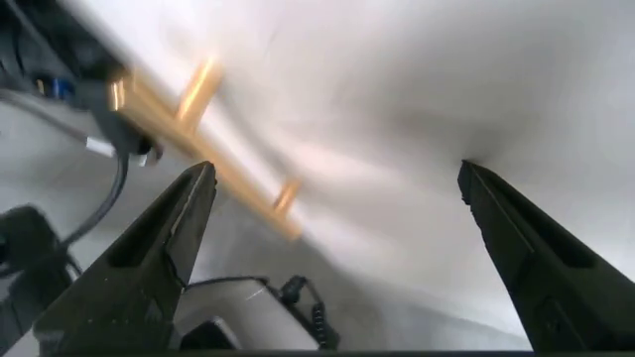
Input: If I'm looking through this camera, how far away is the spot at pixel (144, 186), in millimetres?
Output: 760
